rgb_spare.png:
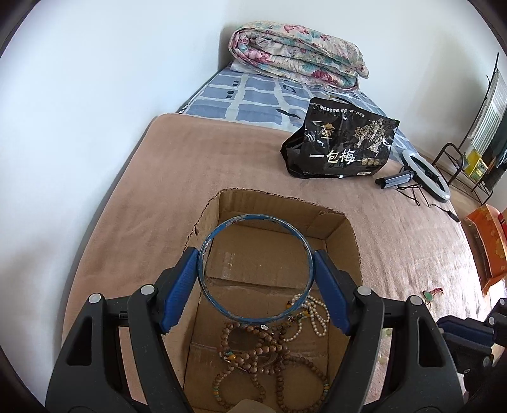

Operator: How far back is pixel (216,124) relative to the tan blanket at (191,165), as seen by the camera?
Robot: 9 cm
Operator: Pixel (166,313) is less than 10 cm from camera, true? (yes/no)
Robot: Yes
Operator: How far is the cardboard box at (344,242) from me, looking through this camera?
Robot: 22 cm
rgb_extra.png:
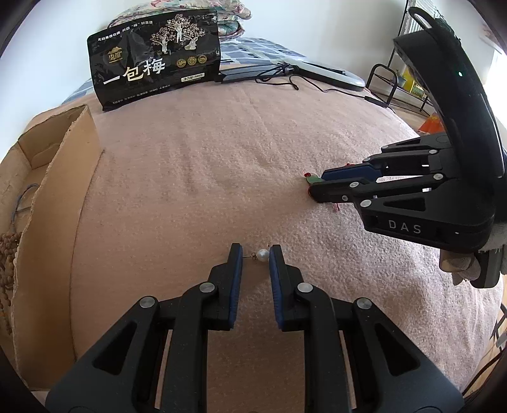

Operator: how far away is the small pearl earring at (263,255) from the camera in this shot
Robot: 12 cm
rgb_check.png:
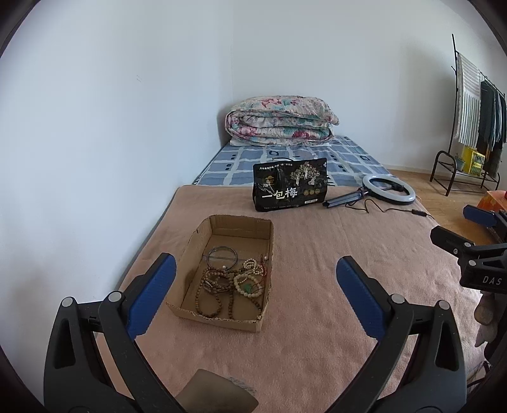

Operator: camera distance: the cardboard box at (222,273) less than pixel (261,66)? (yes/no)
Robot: Yes
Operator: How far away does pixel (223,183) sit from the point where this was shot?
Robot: 80 cm
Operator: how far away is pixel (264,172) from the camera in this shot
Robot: 55 cm
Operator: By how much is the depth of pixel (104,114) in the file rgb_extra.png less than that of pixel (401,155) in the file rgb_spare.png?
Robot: 32 cm
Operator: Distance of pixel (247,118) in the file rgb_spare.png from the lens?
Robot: 48 cm
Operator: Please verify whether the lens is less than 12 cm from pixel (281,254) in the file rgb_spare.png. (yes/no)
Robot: No
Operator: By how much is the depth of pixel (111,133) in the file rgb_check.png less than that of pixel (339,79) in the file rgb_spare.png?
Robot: 49 cm
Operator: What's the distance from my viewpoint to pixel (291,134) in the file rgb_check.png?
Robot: 121 cm
